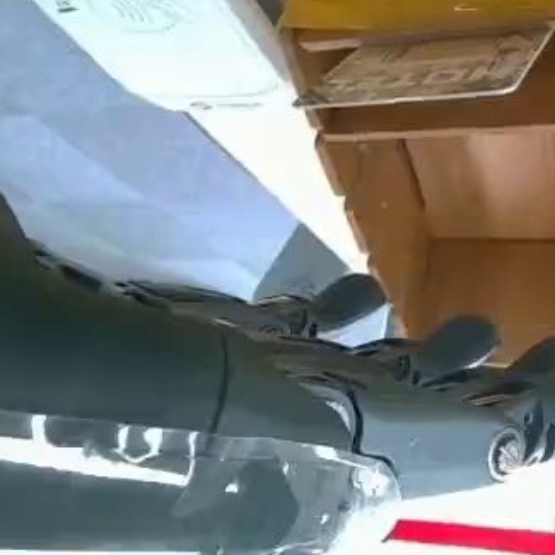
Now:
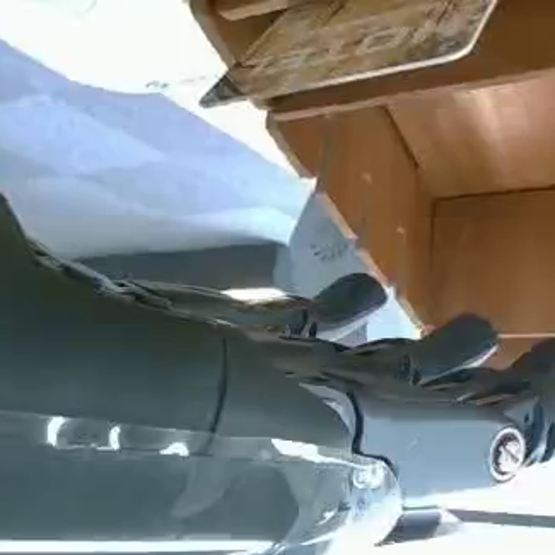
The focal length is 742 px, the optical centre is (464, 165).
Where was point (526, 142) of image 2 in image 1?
[521, 198]
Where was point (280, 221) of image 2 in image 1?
[237, 275]
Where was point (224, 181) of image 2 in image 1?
[193, 228]
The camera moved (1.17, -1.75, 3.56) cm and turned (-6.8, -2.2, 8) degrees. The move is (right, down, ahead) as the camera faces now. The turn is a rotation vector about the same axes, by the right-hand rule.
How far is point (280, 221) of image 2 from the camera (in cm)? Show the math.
In image 1: (237, 275)
Lens distortion: small
With the camera's turn undone = (237, 275) rotated by (6.8, 2.2, -8) degrees = (281, 213)
Parallax in y = 213 - 221 = -8 px, too small to triangulate
Depth ≈ 320.5 cm
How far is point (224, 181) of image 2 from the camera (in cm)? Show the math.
In image 1: (193, 228)
Lens distortion: small
With the camera's turn undone = (193, 228) rotated by (6.8, 2.2, -8) degrees = (231, 174)
Parallax in x = 231 - 224 = 7 px, too small to triangulate
Depth ≈ 276.9 cm
